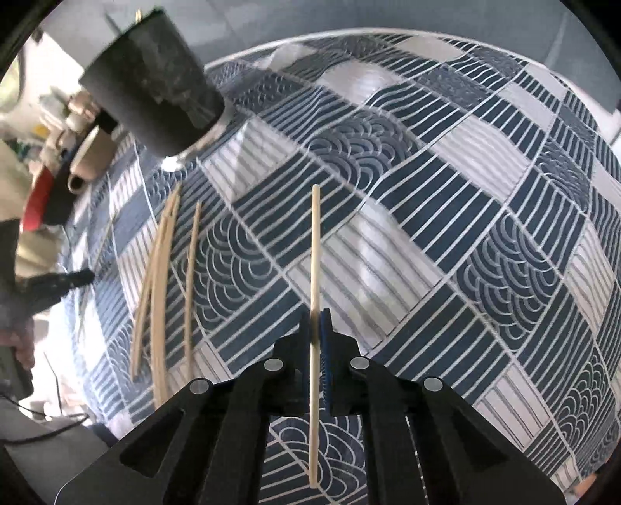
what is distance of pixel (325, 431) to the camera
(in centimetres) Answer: 11.8 cm
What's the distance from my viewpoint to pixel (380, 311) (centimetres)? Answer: 13.3 cm
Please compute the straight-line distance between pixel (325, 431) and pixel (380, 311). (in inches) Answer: 3.2 in
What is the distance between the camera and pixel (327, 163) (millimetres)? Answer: 172 mm
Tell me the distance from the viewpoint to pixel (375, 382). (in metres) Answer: 0.067 m
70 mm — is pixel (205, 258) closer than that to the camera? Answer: No
